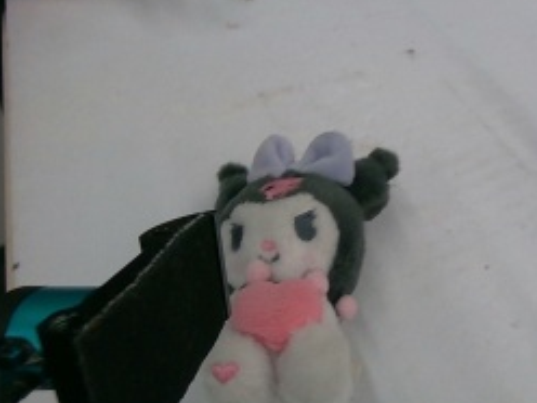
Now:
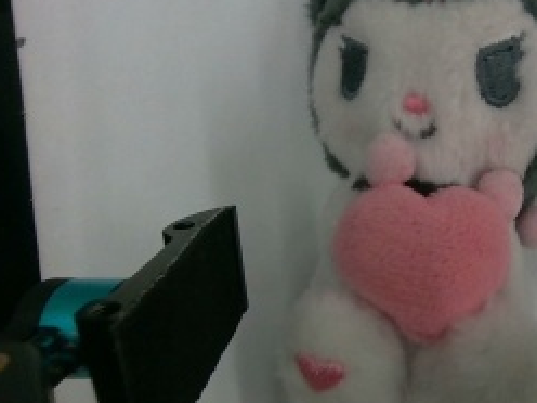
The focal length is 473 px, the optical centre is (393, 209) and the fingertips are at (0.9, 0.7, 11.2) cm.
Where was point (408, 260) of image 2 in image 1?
[264, 305]
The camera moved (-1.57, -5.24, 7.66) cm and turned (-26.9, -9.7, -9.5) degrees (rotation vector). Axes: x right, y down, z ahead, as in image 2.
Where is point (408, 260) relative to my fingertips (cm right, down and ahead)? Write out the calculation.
Match in image 1: (264, 305)
Lens distortion: small
Corrected for the turn = (264, 305) rotated by (26.9, 9.7, 9.5) degrees = (351, 63)
Disparity in y = 63 - 260 = -197 px
Pixels from centre = 63 - 209 = -146 px
Depth = (focal length * move down - pixels from centre * move ahead) / disparity = (473 * (-5.24) - (-146) * 7.66) / (-197) = (-2478.52 - (-1118.36)) / (-197) = -1360.16 / (-197) = 6.9 cm
Right of the camera = (x - centre x) * depth / focal length = (408 - 393) * 6.9 / 473 = 0.2 cm
Down from the camera = (y - centre y) * depth / focal length = (260 - 209) * 6.9 / 473 = 0.7 cm
Offset = (right, down, depth) - fingertips = (0.2, 0.7, 6.9) - (0.9, 0.7, 11.2) = (-0.7, 0.0, -4.3) cm
Would closing now pinch that exact spot? maybe
